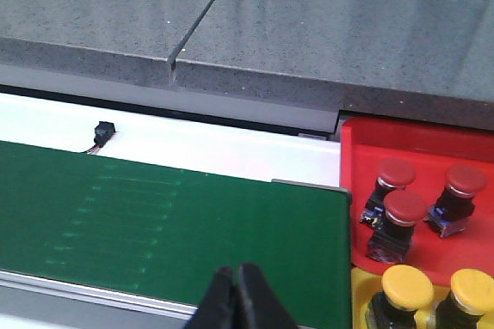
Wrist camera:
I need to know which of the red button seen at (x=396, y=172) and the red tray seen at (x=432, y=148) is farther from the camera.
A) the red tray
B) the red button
A
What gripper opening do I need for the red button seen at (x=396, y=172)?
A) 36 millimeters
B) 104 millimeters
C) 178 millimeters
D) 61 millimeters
A
